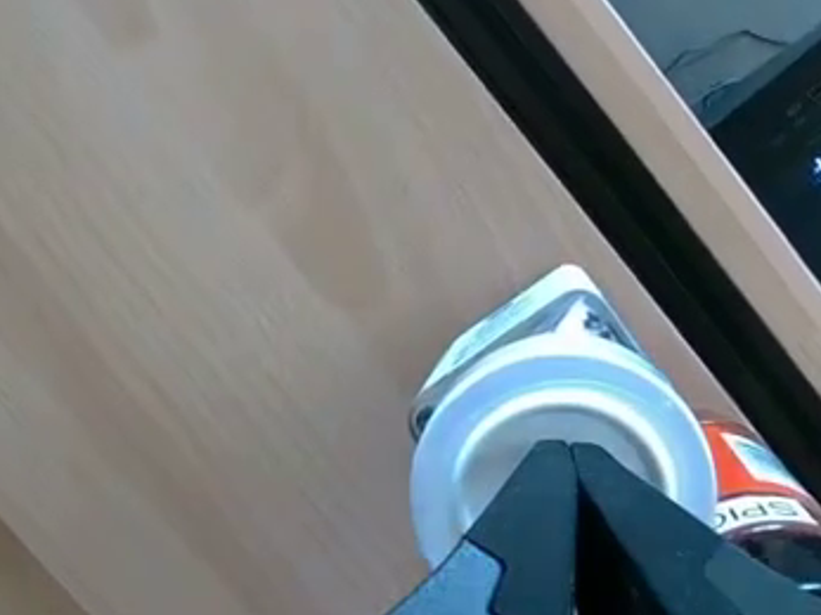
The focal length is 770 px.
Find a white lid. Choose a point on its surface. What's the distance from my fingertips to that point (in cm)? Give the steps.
Where the fingertips would meet: at (574, 474), depth ≈ 10.9 cm
White lid: at (561, 386), depth ≈ 10.9 cm
Ahead = object depth − fingertip depth = 10.9 − 10.9 = 0.0 cm
Right of the fingertips ≈ -0.2 cm
Down from the fingertips ≈ -1.2 cm
Total distance = √(ahead² + right² + down²) = √(0.0² + (-0.2)² + (-1.2)²) = 1.2 cm
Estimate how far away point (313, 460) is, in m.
0.22
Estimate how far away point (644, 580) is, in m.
0.07
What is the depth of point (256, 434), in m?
0.22
